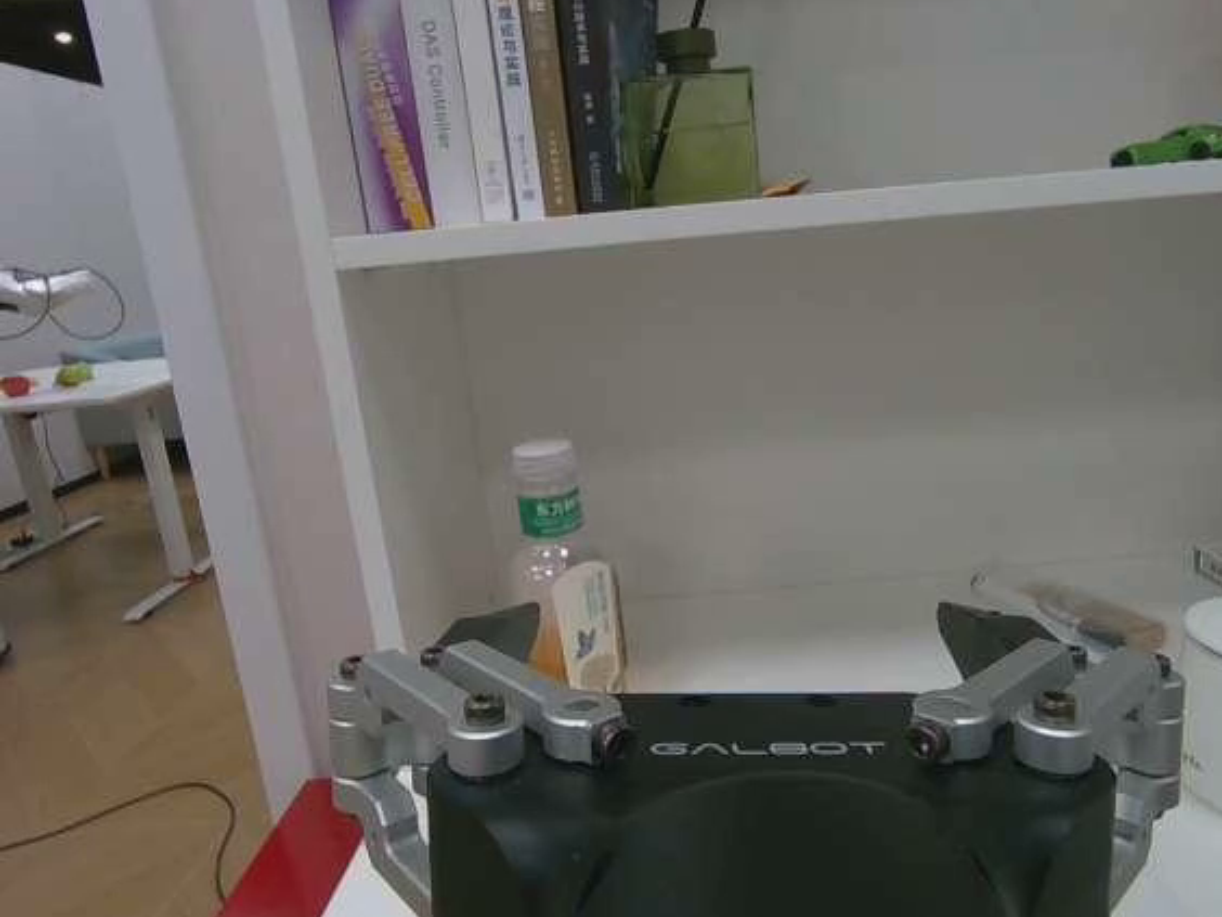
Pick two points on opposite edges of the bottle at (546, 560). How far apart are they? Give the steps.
Real size: about 5.1 cm
Edge pixels: (512, 560), (588, 560)
Apparent size = 588 - 512 = 76 px
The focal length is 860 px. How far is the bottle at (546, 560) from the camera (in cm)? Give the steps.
Distance = focal length * real size / apparent size = 860 * 5.1 / 76 = 57.7 cm
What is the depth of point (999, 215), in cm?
71.0
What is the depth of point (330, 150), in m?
0.49
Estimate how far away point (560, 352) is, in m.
0.74
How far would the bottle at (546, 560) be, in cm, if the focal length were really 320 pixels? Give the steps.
Distance = focal length * real size / apparent size = 320 * 5.1 / 76 = 21.5 cm
